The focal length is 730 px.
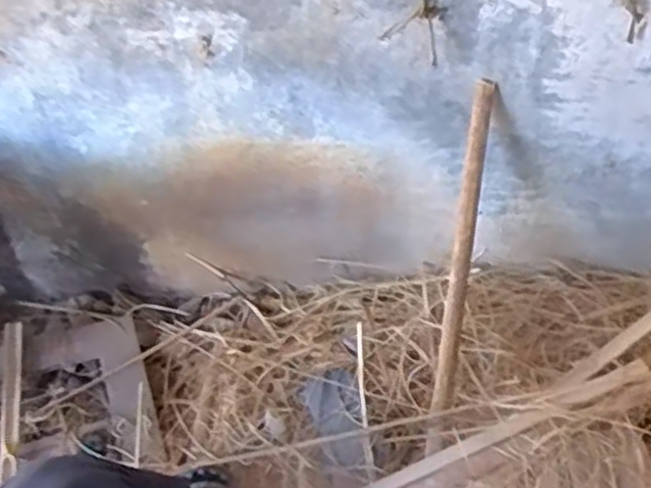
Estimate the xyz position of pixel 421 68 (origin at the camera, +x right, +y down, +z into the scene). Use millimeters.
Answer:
(122, -225, 935)

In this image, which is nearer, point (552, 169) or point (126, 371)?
point (552, 169)

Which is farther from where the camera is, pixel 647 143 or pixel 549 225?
pixel 549 225

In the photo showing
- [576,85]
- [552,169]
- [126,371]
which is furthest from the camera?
[126,371]

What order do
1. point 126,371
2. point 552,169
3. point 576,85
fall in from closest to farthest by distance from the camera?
point 576,85, point 552,169, point 126,371

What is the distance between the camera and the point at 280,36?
0.922 m

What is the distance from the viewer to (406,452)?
3.487 feet

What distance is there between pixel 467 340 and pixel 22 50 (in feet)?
2.445

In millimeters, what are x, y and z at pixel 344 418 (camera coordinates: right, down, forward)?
(28, 256, 1070)

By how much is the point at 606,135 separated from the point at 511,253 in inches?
10.23

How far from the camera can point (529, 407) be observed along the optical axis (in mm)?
990

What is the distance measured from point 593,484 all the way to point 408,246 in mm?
463

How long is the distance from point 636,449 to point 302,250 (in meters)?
0.580

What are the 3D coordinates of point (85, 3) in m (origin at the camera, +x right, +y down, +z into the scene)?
(-0.292, -0.294, 0.900)

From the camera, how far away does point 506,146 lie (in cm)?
102.3

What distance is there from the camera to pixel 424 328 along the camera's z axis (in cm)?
115.7

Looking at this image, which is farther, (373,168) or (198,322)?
(198,322)

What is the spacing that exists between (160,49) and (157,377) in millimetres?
540

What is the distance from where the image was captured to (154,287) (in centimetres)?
129.5

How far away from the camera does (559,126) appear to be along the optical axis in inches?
39.28

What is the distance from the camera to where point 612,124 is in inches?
38.99

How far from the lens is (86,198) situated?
116.5 centimetres

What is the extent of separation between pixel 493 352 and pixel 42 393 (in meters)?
0.710
